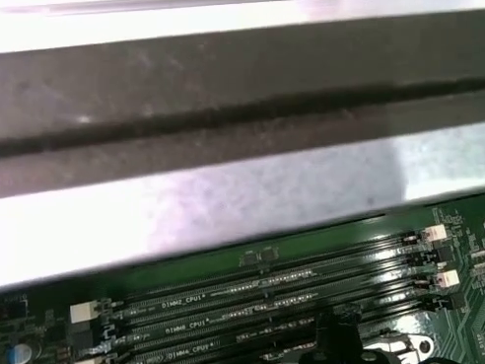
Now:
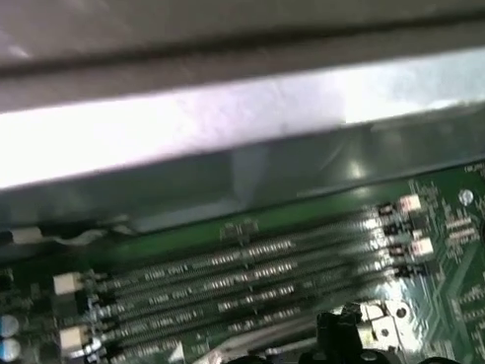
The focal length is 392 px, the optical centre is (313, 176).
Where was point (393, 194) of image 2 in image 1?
[417, 223]
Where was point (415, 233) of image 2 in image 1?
[440, 263]
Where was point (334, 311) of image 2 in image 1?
hidden
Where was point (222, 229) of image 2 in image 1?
[241, 256]
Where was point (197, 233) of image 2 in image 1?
[216, 260]
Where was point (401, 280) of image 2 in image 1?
[425, 313]
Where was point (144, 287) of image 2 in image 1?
[160, 316]
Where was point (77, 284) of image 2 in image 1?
[93, 313]
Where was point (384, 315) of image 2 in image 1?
[408, 348]
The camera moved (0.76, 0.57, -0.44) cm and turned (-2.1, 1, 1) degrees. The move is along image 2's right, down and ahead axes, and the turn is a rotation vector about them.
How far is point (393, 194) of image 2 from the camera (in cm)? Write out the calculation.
In image 1: (417, 223)
Lens distortion: small
With the camera's turn undone = (417, 223) rotated by (2.1, -1, -1) degrees = (410, 207)
Parallax in x = 410 - 393 = 17 px
Pixels from centre = 410 - 313 = 97 px
Depth = (focal length · move right - pixels from centre · move ahead) / parallax = (392 · 0.76 - 97 · (-0.44)) / 17 = (297.92 - (-42.68)) / 17 = 340.6 / 17 = 20.0 cm
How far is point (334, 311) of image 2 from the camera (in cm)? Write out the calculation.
In image 1: hidden, so can't triangulate
Depth by eye ≈ 18.2 cm
